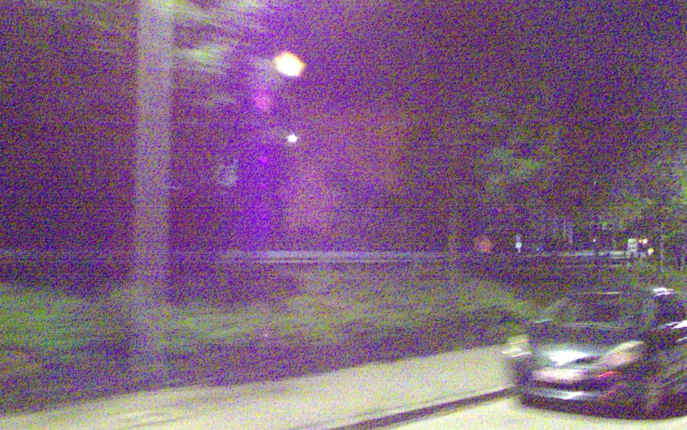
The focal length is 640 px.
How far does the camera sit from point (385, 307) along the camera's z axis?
1365 cm

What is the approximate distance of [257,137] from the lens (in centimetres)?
1058

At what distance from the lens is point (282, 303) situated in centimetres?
1195

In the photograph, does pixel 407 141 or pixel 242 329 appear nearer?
pixel 242 329

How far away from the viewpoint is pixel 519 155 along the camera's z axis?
1642cm

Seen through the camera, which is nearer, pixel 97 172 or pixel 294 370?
pixel 294 370

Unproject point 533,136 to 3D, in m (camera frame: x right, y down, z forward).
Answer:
(5.04, -1.98, 18.22)

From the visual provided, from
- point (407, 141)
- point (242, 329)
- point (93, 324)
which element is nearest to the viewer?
point (93, 324)

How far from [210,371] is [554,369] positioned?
14.3 ft

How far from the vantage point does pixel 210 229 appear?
74.7ft

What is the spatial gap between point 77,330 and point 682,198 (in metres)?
38.8

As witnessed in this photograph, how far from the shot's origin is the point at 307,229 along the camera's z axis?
87.1 ft

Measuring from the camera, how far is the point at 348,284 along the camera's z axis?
49.5 feet

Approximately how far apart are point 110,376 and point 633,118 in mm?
21531

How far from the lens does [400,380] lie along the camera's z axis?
8.95 meters

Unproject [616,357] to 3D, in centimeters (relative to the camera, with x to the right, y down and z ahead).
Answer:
(314, 161, 776)

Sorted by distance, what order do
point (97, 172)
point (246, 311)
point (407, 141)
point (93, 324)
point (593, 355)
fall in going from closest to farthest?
point (593, 355)
point (93, 324)
point (246, 311)
point (97, 172)
point (407, 141)

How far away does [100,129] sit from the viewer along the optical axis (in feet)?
37.5

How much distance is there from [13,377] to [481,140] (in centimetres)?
1223

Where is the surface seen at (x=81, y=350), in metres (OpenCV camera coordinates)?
(-3.55, 1.76, 8.19)

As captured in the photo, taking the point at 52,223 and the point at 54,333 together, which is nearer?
the point at 54,333

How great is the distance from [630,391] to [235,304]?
21.3 ft

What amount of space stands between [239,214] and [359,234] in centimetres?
590
